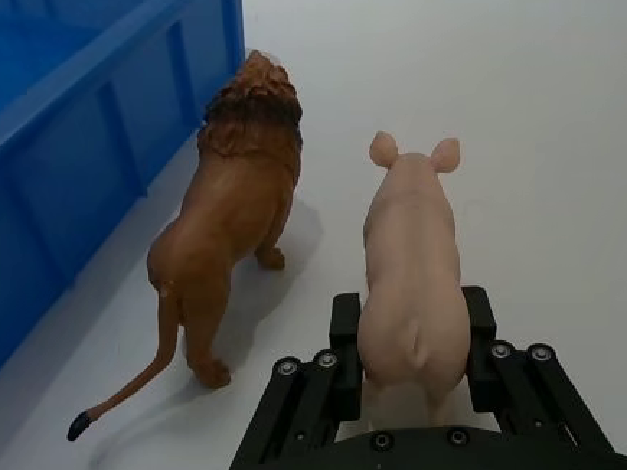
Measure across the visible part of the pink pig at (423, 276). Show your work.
Real size: about 2.6 cm
Endpoints: (367, 273), (460, 278)
Apparent size = sqrt((460 - 367)^2 + (278 - 273)^2) = 93 px
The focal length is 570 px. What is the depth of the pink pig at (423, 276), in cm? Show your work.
Depth = focal length * real size / apparent size = 570 * 2.6 / 93 = 15.9 cm
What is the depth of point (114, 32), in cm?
19.2
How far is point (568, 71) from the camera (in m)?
0.34
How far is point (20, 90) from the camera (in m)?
0.27
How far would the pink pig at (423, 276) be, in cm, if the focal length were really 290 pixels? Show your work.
Depth = focal length * real size / apparent size = 290 * 2.6 / 93 = 8.1 cm
